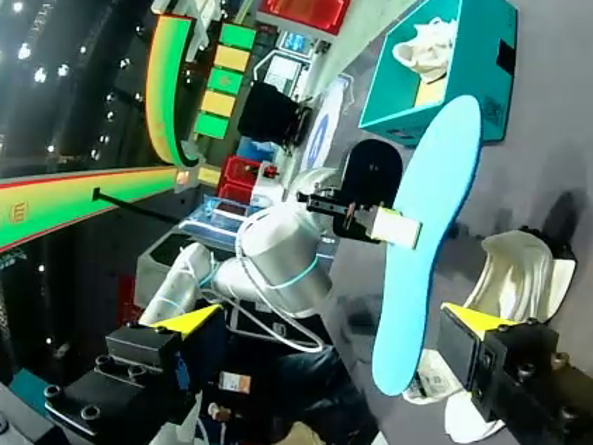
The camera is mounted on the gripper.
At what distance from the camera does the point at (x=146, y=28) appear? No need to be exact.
about 571 centimetres
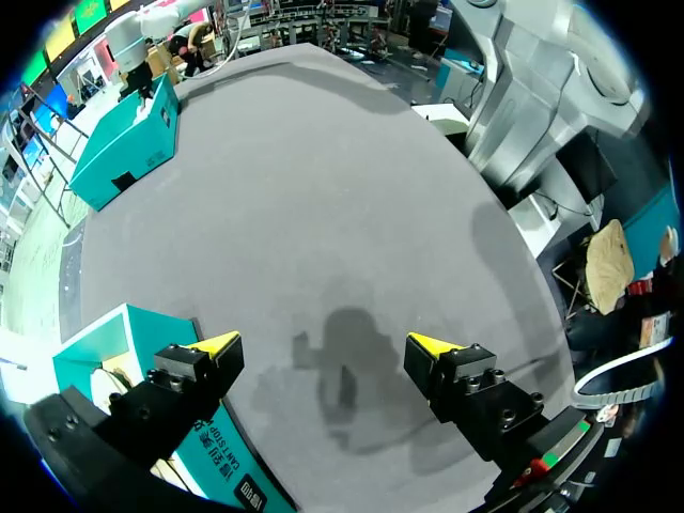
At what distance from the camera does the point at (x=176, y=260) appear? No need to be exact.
about 32 centimetres
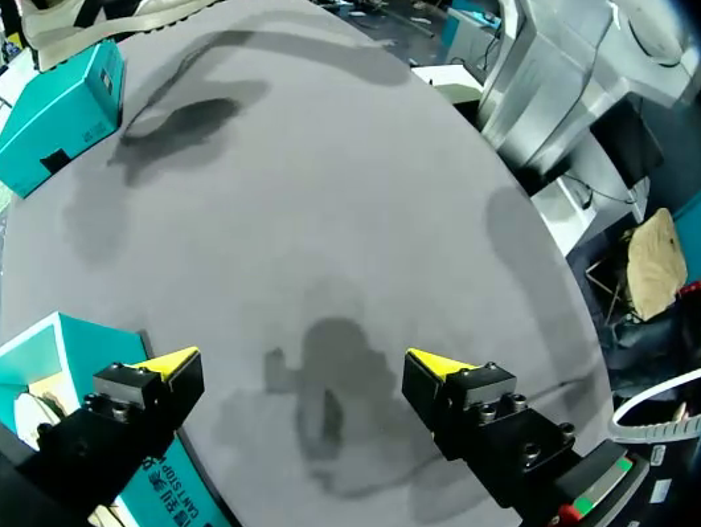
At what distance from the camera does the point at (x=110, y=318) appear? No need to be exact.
about 25 centimetres
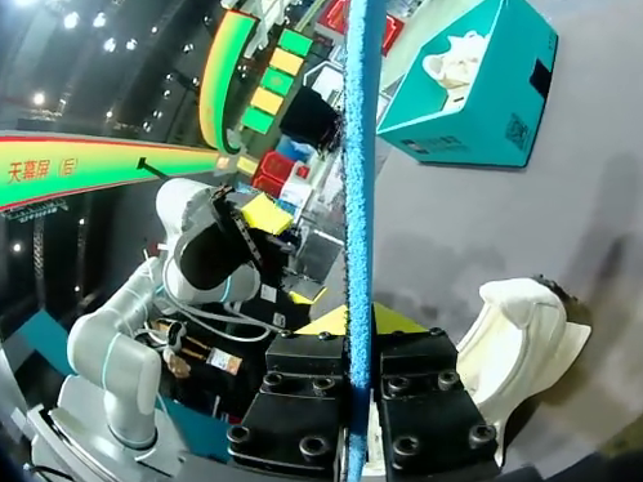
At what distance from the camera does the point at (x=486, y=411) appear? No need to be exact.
about 16 centimetres
